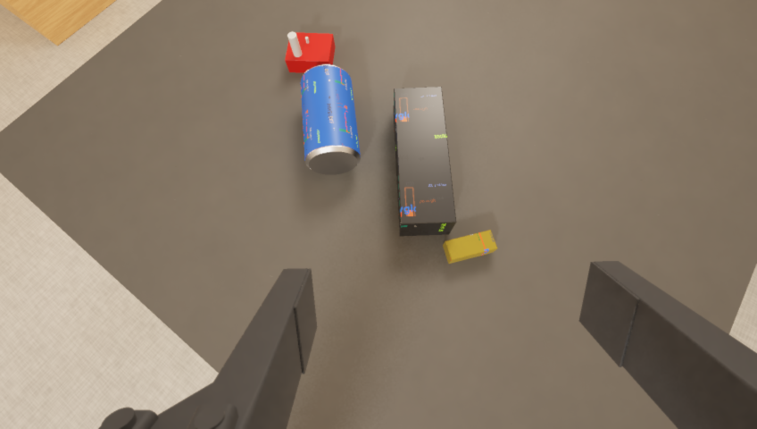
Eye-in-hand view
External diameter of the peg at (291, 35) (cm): 1.2
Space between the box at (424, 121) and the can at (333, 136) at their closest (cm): 4.4
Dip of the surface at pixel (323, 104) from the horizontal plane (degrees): 3
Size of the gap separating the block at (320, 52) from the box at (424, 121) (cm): 11.1
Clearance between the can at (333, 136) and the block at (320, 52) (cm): 4.0
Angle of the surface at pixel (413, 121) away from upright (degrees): 90
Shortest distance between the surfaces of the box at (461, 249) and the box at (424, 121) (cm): 1.1
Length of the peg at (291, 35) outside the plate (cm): 3.2
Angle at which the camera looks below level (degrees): 71
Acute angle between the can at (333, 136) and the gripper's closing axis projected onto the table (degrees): 84
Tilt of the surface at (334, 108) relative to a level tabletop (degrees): 18
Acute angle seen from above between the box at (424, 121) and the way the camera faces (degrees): 2
